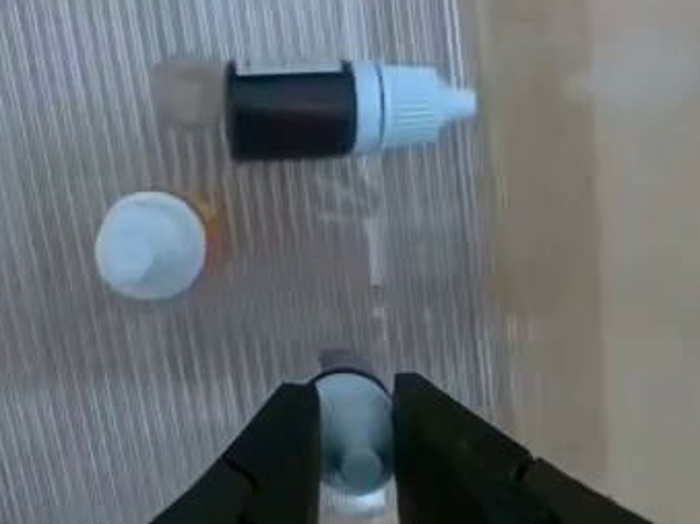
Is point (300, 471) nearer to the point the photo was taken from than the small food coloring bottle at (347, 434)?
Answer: Yes.
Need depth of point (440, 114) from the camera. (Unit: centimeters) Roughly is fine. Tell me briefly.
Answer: Looking through the camera, point (440, 114) is about 14cm away.
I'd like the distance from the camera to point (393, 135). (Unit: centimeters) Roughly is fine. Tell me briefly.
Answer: Looking through the camera, point (393, 135) is about 13cm away.
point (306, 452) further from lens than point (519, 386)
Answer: No.
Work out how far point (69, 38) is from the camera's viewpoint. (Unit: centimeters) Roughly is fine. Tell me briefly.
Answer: In camera coordinates, point (69, 38) has a depth of 13cm.
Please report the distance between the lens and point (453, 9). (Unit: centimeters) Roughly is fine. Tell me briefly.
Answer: The scene depth at point (453, 9) is 15cm.
